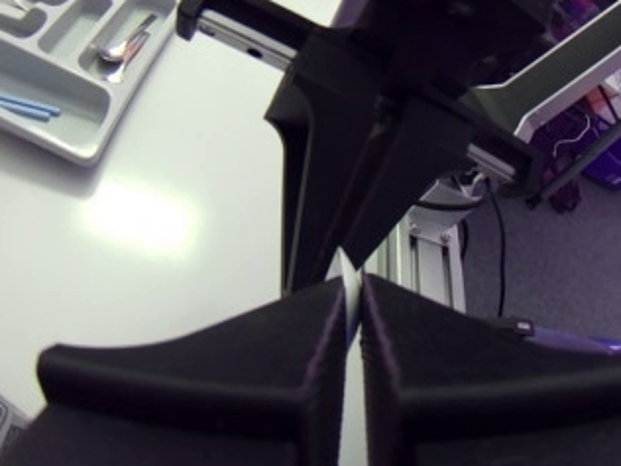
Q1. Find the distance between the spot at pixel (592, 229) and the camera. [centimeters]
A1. 210.4

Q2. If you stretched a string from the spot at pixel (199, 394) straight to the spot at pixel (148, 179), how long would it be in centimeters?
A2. 38.7

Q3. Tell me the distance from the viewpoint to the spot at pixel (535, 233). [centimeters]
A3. 184.9

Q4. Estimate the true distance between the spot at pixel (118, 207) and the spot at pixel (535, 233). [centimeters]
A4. 189.7

